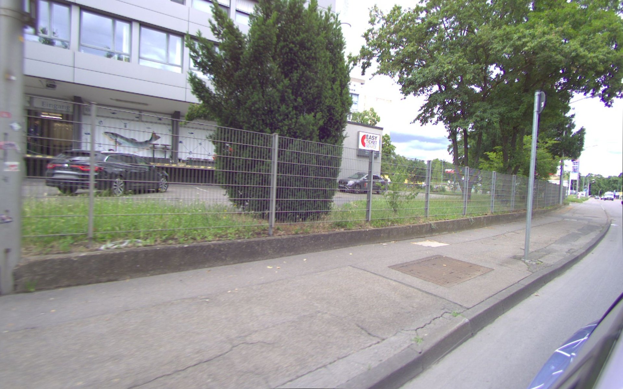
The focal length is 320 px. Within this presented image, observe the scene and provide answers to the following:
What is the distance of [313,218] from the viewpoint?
619 centimetres

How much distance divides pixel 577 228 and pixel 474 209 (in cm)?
416

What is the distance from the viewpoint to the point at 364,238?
6508 millimetres

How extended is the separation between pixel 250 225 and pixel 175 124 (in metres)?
16.3

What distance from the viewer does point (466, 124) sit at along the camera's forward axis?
13.0 m

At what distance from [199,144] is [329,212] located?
135 inches

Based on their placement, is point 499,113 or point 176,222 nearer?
point 176,222

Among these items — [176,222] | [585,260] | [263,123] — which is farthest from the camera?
[585,260]

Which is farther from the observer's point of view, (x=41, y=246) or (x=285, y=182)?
(x=285, y=182)

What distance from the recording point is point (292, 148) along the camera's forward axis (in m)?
5.72

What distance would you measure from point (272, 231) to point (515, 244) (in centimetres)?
613

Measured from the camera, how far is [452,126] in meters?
13.7

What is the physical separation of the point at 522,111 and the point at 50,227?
15.3 m

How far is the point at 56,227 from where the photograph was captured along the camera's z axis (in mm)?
3841

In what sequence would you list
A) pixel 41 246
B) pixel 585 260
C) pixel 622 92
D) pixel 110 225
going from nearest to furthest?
1. pixel 41 246
2. pixel 110 225
3. pixel 585 260
4. pixel 622 92

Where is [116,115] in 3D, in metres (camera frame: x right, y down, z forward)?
(-10.87, -4.14, 18.34)

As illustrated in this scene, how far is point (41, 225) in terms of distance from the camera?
3833 millimetres

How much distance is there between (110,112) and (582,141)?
32.1 meters

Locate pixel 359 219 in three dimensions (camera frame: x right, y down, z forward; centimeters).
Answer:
(115, 60, 707)

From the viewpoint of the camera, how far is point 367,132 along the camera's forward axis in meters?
27.1

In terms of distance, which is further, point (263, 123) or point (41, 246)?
point (263, 123)

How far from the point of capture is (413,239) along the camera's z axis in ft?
24.5

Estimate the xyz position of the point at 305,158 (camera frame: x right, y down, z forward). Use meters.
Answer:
(-0.04, -0.58, 5.94)
